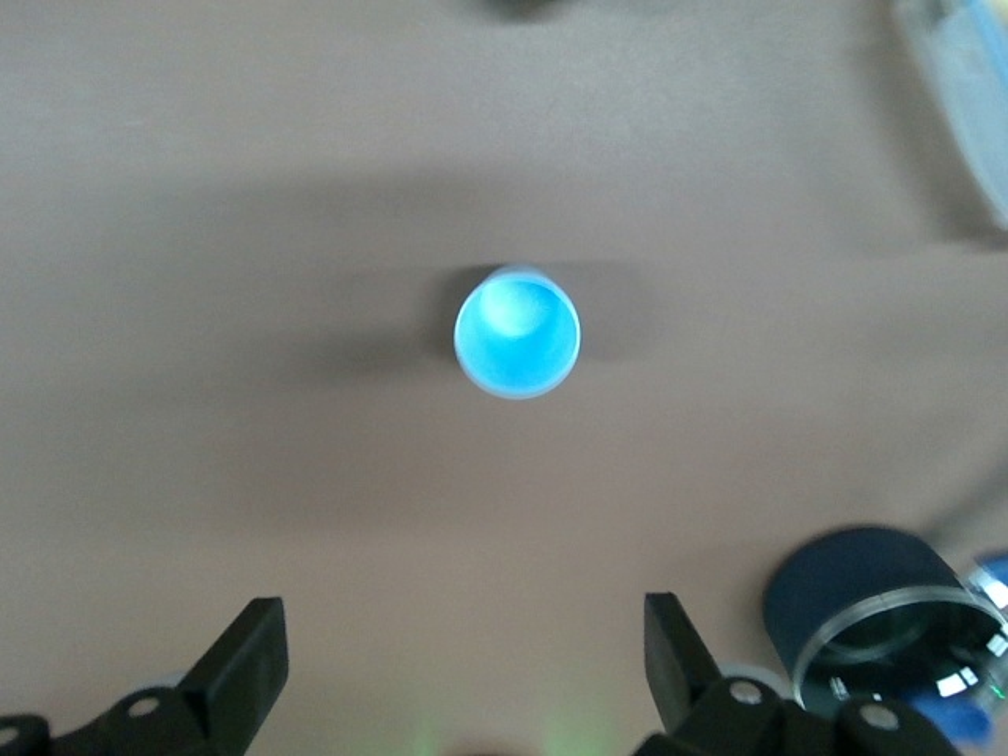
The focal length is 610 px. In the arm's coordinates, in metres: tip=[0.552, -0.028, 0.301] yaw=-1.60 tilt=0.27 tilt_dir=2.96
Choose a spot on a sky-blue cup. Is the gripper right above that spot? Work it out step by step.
Sky-blue cup: at (515, 326)
Spot straight below the gripper: (505, 306)
Offset right in the image: about 0.007 m
Offset up in the image: about -0.015 m
Image right, in the arm's axes = (cos(yaw), sin(yaw)) = (cos(-1.60), sin(-1.60)) = (-0.029, -1.000)
Image up, in the arm's axes = (-sin(yaw), cos(yaw)) = (1.000, -0.029)
Move = offset right * image right + offset up * image up = 0.007 * (-0.029, -1.000) + (-0.015) * (1.000, -0.029) = (-0.015, -0.007) m
New position = tip + move = (0.552, -0.028) + (-0.015, -0.007) = (0.537, -0.035) m
Length of the move = sqrt((-0.015)^2 + (-0.007)^2) = 0.017 m
Lined up (within 0.02 m)? 0.017 < 0.02, so yes
